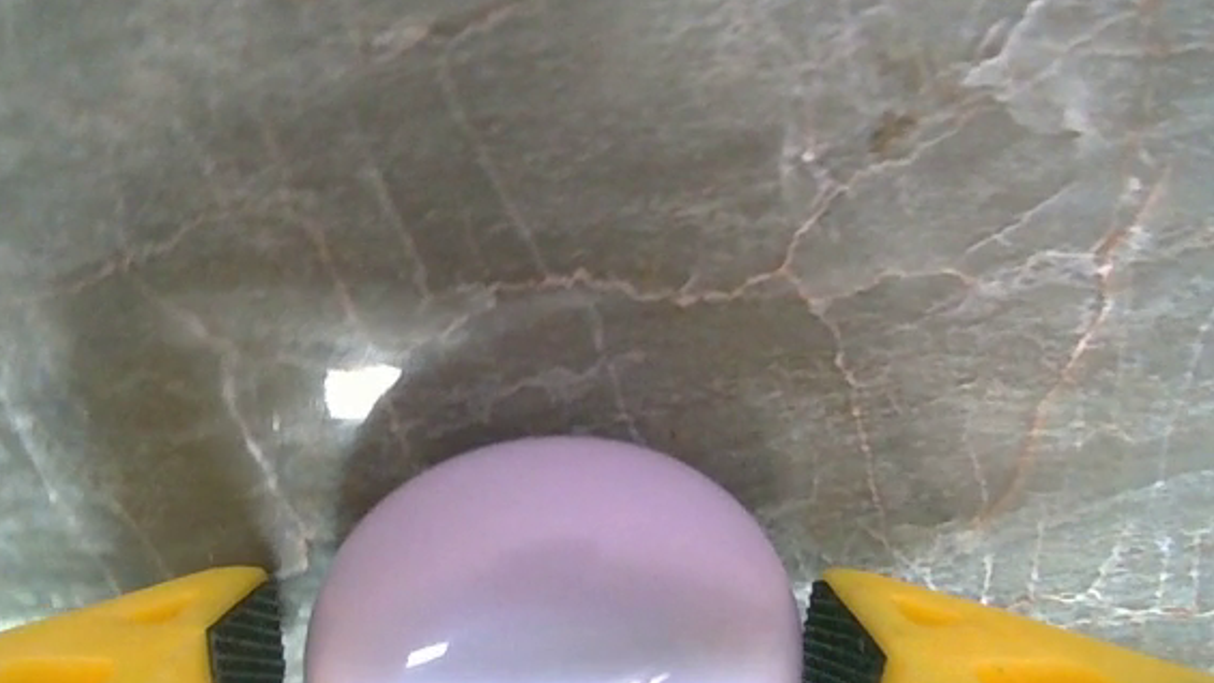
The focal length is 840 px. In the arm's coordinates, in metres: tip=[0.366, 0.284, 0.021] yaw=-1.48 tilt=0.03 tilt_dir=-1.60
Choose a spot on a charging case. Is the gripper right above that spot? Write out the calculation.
Charging case: pixel (553, 632)
Spot straight below the gripper: (542, 607)
Gap right in the image ≈ 0.000 m
Gap up in the image ≈ 0.015 m (measured parallel to the ground, though from here the point appears below the landing spot)
Image right, in the arm's axes = (cos(yaw), sin(yaw)) = (cos(-1.48), sin(-1.48)) = (0.091, -0.996)
Image up, in the arm's axes = (-sin(yaw), cos(yaw)) = (0.996, 0.091)
Move = gap right · image right + gap up · image up = 0.000 · (0.091, -0.996) + 0.015 · (0.996, 0.091) = (0.015, 0.001) m
Goal = tip + move = (0.366, 0.284) + (0.015, 0.001) = (0.381, 0.285) m
Distance to move = √(0.015² + 0.001²) = 0.015 m
Lined up (within 0.02 m)? 0.015 < 0.02, so yes
